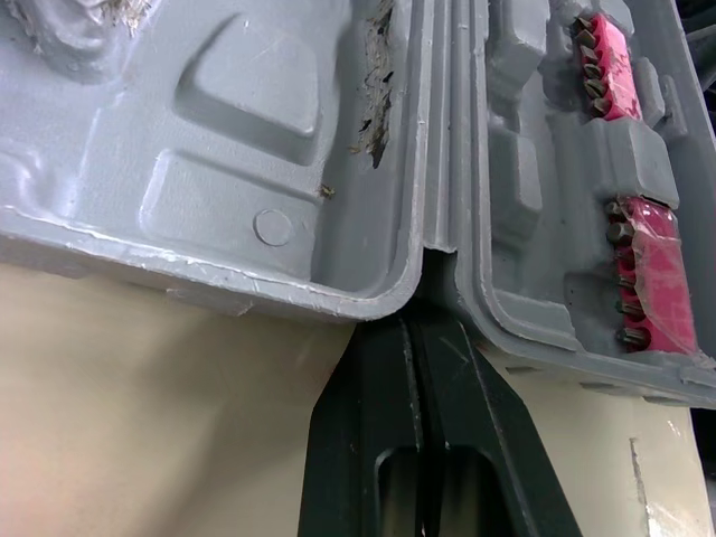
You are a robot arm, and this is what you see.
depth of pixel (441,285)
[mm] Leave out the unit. 84
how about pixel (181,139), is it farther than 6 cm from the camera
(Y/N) Y
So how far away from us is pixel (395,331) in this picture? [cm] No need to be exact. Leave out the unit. 8
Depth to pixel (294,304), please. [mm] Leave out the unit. 67
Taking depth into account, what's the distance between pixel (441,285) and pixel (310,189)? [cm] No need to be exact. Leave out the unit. 4
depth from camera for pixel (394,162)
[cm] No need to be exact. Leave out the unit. 9
